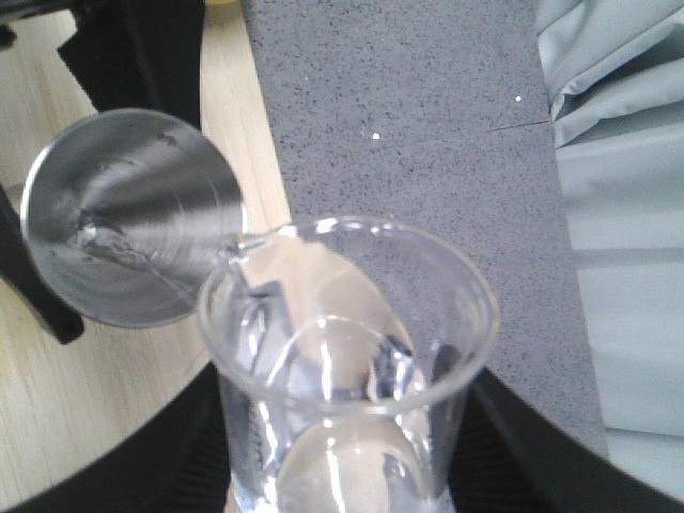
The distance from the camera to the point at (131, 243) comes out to 12.6 centimeters.
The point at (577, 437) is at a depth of 51.4 centimeters.
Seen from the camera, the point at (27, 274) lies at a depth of 11.2 centimeters.
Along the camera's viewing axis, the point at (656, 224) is 48.4 centimeters out.
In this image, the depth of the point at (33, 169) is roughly 10.0 centimeters.
